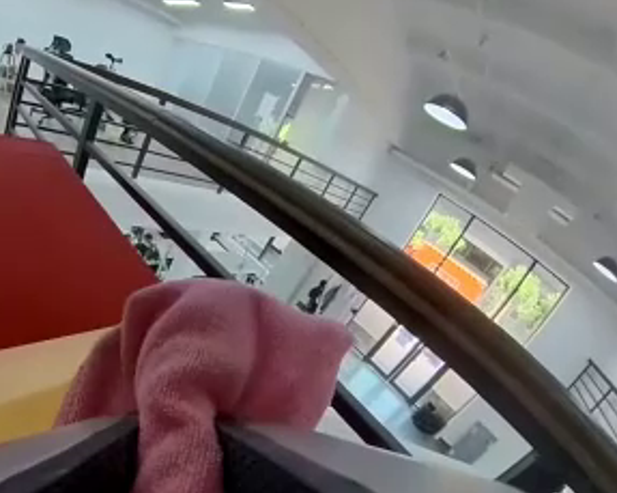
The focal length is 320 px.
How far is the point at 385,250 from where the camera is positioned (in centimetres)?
48.5

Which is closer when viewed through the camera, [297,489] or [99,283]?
[297,489]

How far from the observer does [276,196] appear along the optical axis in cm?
55.1

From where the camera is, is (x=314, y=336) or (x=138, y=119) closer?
(x=314, y=336)

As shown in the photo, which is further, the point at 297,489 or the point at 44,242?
the point at 44,242

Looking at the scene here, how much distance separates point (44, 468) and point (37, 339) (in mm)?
350

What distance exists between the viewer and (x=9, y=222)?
390 mm

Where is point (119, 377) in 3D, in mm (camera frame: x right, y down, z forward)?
(-69, 52, 104)

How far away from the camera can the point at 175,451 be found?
0.076 m

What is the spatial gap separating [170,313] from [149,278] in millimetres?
474

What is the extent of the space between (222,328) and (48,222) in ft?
1.868

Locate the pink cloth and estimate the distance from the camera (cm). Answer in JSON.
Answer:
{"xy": [203, 360], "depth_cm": 9.8}

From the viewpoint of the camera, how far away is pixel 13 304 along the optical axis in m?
0.287

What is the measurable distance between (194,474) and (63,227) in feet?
1.943

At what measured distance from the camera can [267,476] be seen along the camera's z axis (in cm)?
7.0

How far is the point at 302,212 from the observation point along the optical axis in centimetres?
53.0

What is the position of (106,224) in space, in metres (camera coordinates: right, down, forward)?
(-0.411, -0.049, 0.580)

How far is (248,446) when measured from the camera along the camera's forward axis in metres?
0.078
